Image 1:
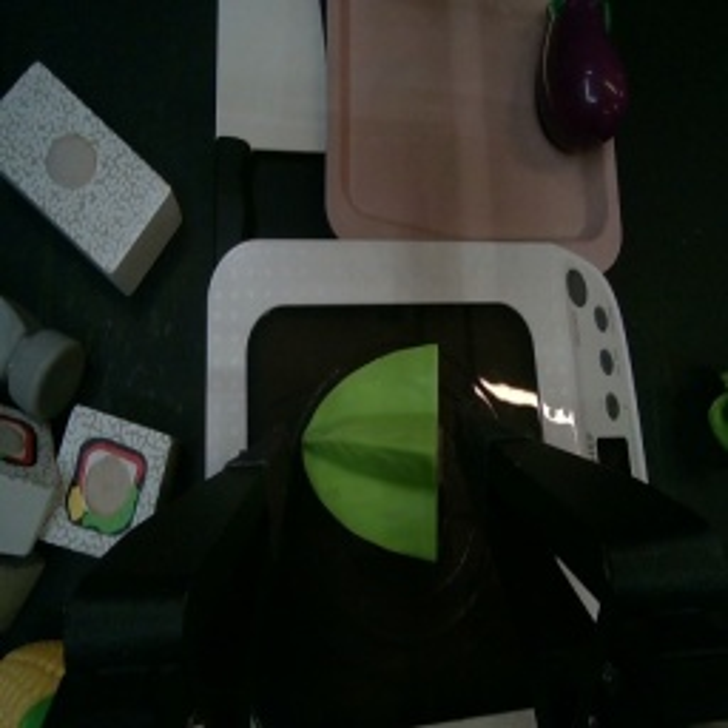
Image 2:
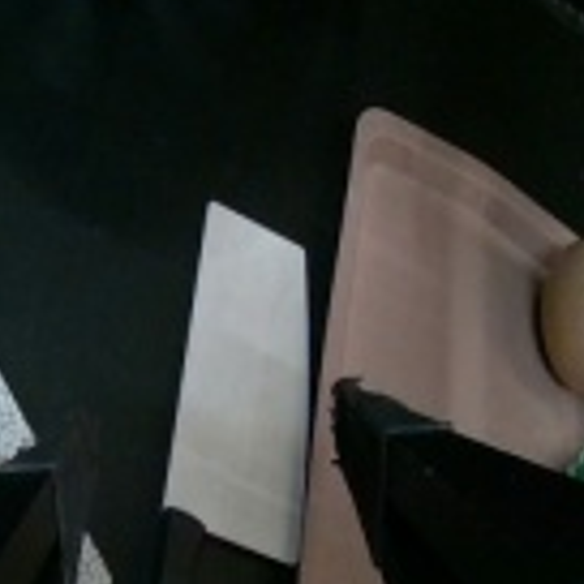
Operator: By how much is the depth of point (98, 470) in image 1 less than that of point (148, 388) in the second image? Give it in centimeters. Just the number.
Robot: 7.6
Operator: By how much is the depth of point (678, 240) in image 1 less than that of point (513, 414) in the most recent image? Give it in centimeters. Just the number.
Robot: 6.6
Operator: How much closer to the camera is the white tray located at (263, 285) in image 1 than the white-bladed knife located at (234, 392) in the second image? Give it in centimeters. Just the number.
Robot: 7.7
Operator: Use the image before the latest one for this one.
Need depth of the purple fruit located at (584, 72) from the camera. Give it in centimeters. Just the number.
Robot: 19.7
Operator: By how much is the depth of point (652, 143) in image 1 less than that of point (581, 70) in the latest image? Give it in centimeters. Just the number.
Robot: 18.2
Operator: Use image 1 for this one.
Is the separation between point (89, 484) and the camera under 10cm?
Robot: no
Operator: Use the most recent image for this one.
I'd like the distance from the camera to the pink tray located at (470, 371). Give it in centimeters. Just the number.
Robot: 29.2
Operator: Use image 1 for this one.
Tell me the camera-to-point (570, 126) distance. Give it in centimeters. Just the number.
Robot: 20.4
